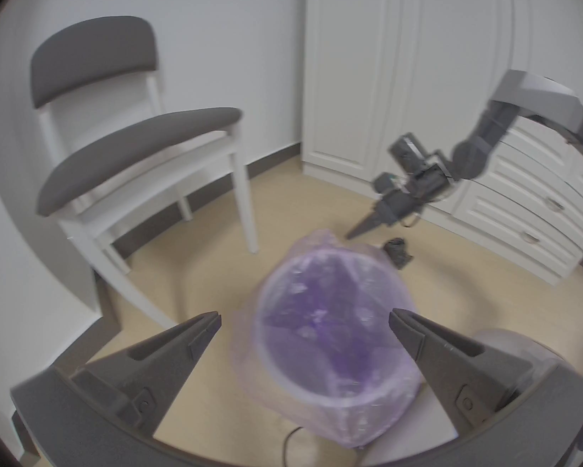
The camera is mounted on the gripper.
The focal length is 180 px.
Guess how far pixel x=287, y=118 is from the lens.
100.1 centimetres

Compared with pixel x=256, y=120, is pixel x=240, y=259 closer to the camera?
yes

How far is pixel x=333, y=161 from me, looking through this camera?
85.1 centimetres

I want to know how far pixel x=200, y=150 is from the camera.
30.0 centimetres

Distance of pixel x=211, y=222 relative to pixel x=311, y=279?
58.0 centimetres

